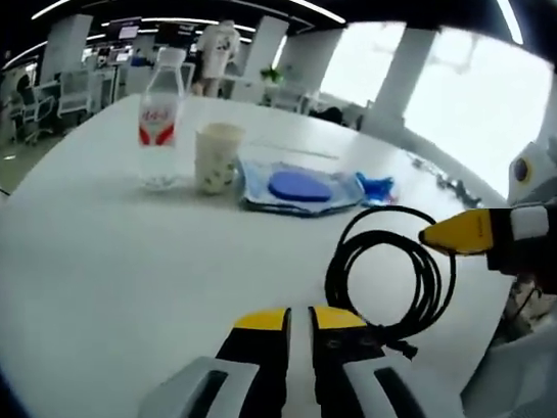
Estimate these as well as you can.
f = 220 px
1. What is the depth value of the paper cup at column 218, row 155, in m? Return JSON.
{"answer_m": 0.246}
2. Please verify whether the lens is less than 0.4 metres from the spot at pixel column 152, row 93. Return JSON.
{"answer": true}
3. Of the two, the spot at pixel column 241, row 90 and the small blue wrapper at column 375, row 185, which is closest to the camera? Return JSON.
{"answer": "small blue wrapper at column 375, row 185"}
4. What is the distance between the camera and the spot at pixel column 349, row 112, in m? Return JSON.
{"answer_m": 2.780}
